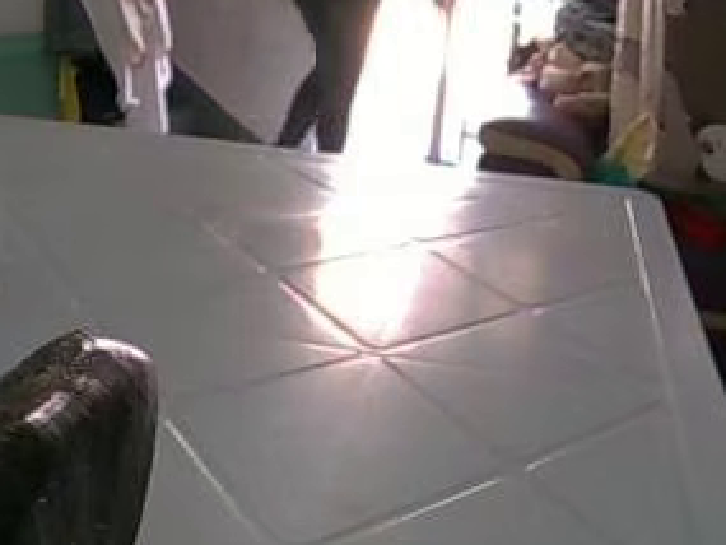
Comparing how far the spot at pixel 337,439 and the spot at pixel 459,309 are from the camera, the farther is the spot at pixel 459,309.
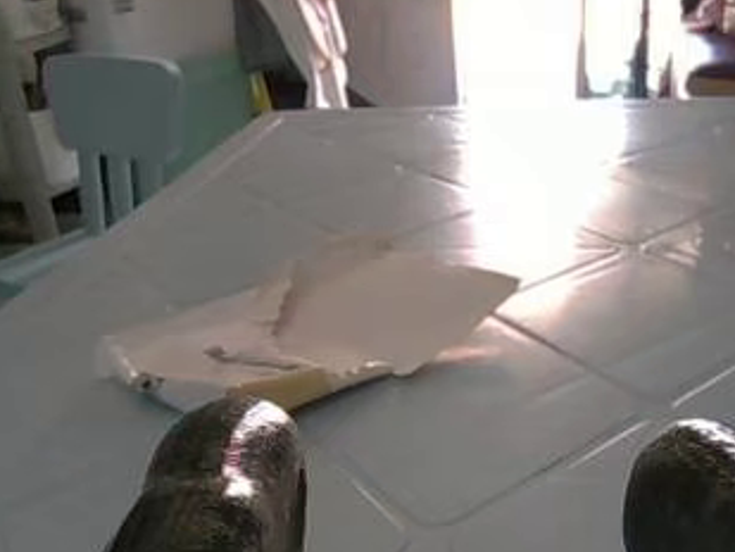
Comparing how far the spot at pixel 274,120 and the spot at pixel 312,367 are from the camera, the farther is the spot at pixel 274,120.
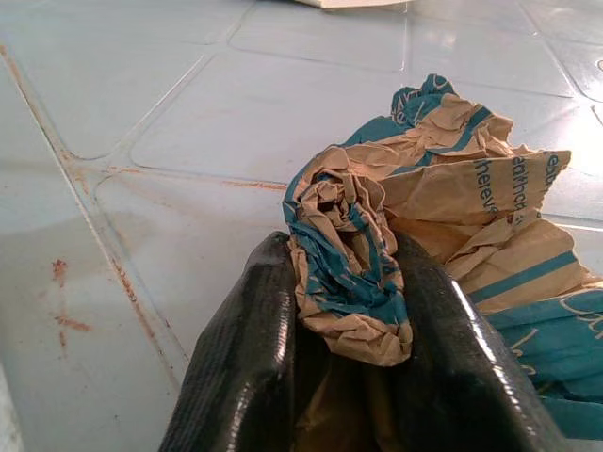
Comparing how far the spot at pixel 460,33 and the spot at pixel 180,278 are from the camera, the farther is the spot at pixel 460,33.
